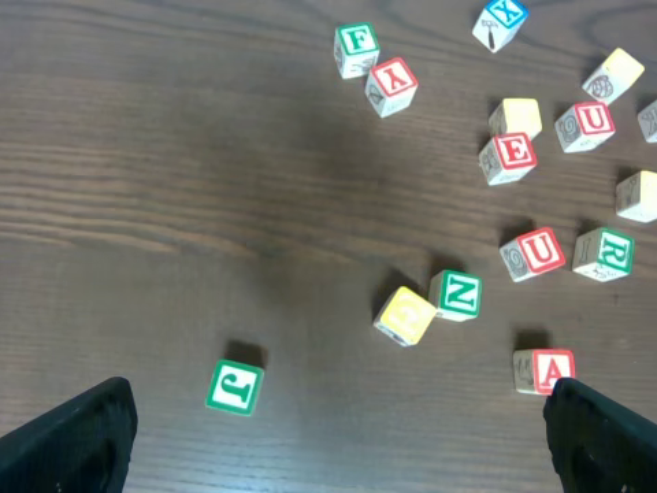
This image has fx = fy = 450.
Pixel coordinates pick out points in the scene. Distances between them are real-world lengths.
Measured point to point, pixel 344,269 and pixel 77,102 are 257 mm apart.
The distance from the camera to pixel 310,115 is 377 mm.
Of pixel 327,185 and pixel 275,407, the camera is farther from pixel 327,185.
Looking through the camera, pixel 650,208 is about 349 mm away.
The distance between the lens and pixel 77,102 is 365 mm.
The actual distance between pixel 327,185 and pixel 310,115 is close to 65 mm.
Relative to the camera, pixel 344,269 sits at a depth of 343 mm.
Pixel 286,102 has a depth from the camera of 379 mm.
